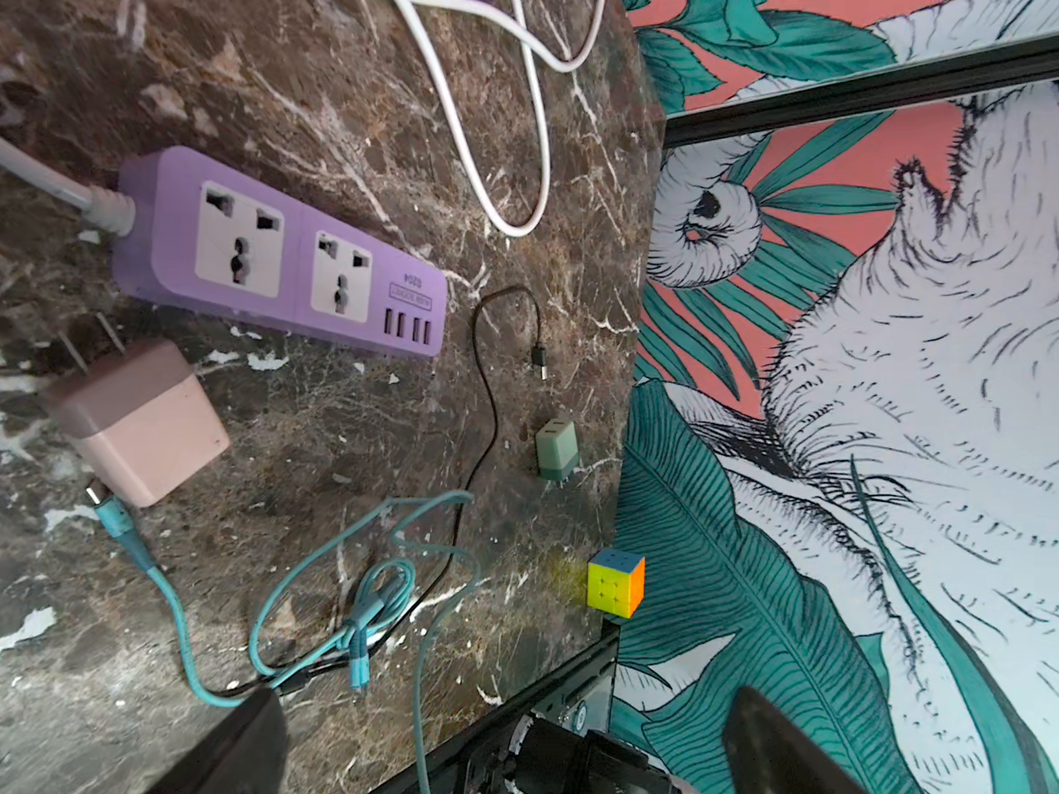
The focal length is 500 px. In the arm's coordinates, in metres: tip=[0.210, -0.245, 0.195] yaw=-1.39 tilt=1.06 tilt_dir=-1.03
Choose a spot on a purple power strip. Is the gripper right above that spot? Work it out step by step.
Purple power strip: at (229, 251)
Going straight down, the gripper lands at: (87, 533)
Error right in the picture ≈ 0.043 m
Error up in the picture ≈ 0.099 m
Picture right, in the arm's axes = (cos(yaw), sin(yaw)) = (cos(-1.39), sin(-1.39)) = (0.180, -0.984)
Picture up, in the arm's axes = (-sin(yaw), cos(yaw)) = (0.984, 0.180)
Move = error right × picture right + error up × picture up = 0.043 × (0.180, -0.984) + 0.099 × (0.984, 0.180) = (0.105, -0.024) m
New position = tip + move = (0.210, -0.245) + (0.105, -0.024) = (0.315, -0.269) m
Distance to move = √(0.105² + (-0.024)²) = 0.108 m
Lined up (within 0.02 m)? 0.108 ≥ 0.02, so no
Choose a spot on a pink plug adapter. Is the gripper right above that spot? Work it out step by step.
Pink plug adapter: at (136, 417)
Going straight down, the gripper lands at: (87, 533)
Error right in the picture ≈ 0.009 m
Error up in the picture ≈ 0.042 m
Picture right, in the arm's axes = (cos(yaw), sin(yaw)) = (cos(-1.39), sin(-1.39)) = (0.180, -0.984)
Picture up, in the arm's axes = (-sin(yaw), cos(yaw)) = (0.984, 0.180)
Move = error right × picture right + error up × picture up = 0.009 × (0.180, -0.984) + 0.042 × (0.984, 0.180) = (0.043, -0.001) m
New position = tip + move = (0.210, -0.245) + (0.043, -0.001) = (0.253, -0.246) m
Distance to move = √(0.043² + (-0.001)²) = 0.043 m
Lined up (within 0.02 m)? 0.043 ≥ 0.02, so no
